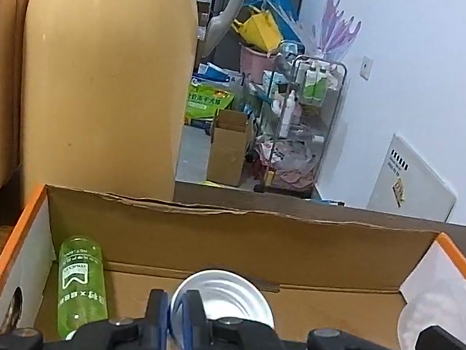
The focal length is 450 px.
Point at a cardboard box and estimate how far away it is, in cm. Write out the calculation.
Pixel: (232, 134)
Opposite edges: (210, 144), (245, 151)
Size in pixels = sqrt((245 - 210)^2 + (151 - 144)^2) = 36 px
Physical size: about 16.7 cm
Depth = focal length * physical size / size in pixels = 450 * 16.7 / 36 = 208.8 cm
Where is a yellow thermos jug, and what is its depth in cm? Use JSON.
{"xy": [113, 11], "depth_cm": 28.4}
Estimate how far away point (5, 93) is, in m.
0.316
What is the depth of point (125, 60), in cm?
30.1
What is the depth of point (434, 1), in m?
1.137
